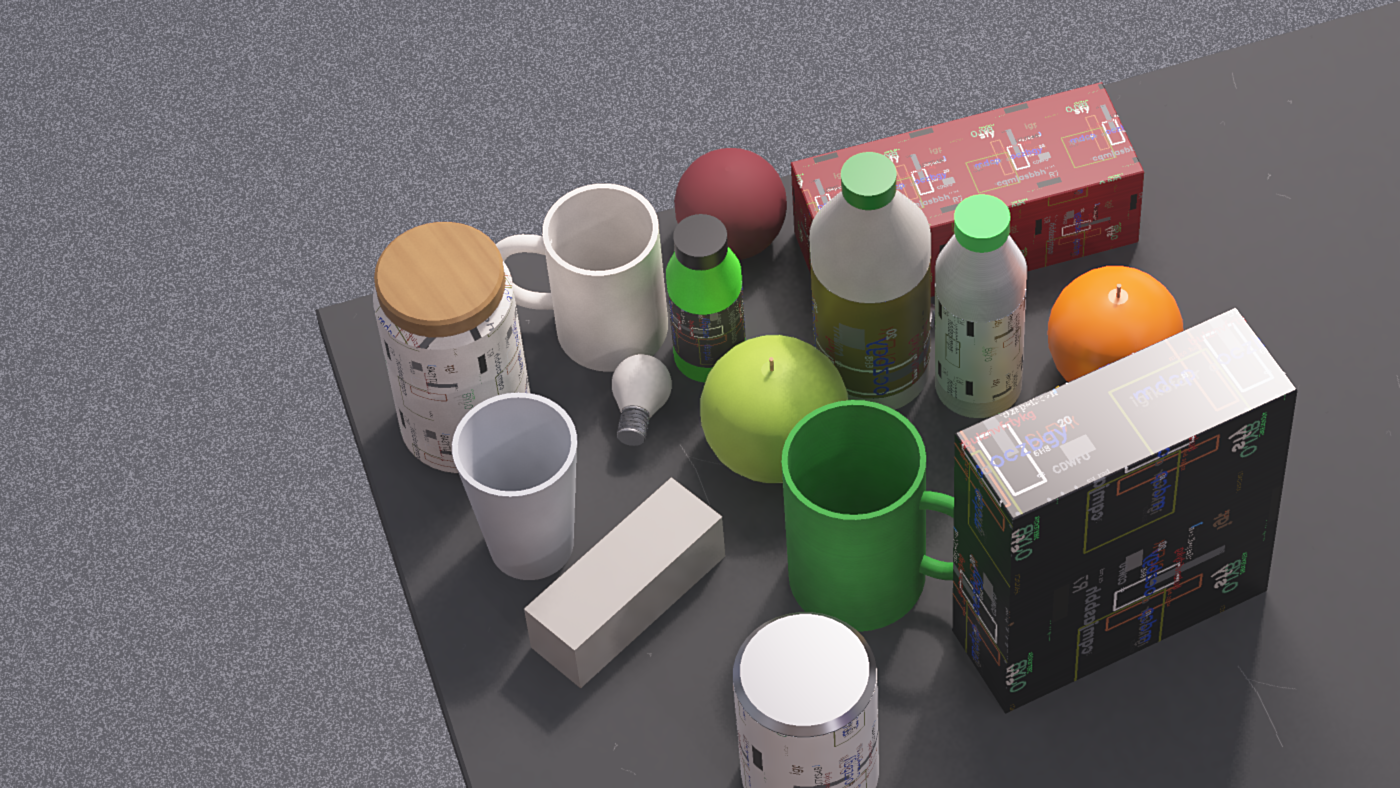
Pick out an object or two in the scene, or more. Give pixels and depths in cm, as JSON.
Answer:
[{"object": "ball", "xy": [735, 197], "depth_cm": 202.4}, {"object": "cup", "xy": [520, 460], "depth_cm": 194.2}]

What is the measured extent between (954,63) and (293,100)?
25.02 inches

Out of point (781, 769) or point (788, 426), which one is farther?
point (788, 426)

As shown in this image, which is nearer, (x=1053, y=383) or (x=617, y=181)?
(x=1053, y=383)

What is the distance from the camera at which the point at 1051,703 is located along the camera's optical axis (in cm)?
189.0

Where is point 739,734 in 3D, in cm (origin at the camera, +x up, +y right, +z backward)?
(-17.8, 2.1, -181.7)

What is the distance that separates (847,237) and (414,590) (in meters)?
0.315

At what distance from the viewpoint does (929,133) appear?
2036 millimetres

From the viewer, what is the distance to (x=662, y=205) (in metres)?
3.250

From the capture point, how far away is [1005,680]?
1860 mm

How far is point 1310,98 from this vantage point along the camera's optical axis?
212.3 cm

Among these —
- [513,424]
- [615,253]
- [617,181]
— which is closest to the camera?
[513,424]

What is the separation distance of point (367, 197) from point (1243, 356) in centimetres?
161.6

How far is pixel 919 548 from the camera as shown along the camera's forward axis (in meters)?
1.892

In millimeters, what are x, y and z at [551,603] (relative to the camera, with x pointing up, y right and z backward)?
(-114, -81, -1896)

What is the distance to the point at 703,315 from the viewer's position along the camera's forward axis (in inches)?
77.59

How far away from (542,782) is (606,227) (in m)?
0.340

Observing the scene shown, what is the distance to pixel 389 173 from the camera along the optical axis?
10.791 ft
